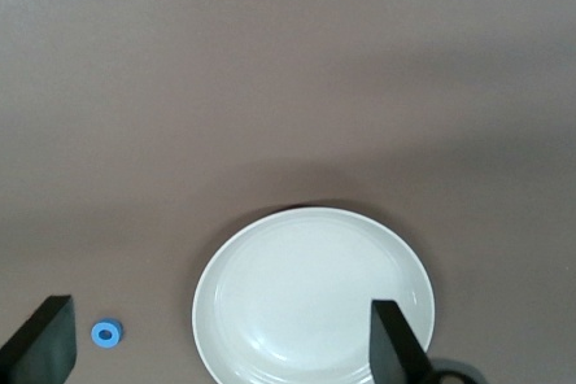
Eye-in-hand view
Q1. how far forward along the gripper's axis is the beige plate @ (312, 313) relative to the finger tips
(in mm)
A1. Around 252 millimeters to go.

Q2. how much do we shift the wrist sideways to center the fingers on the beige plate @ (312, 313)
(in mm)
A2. That's 58 millimeters right.

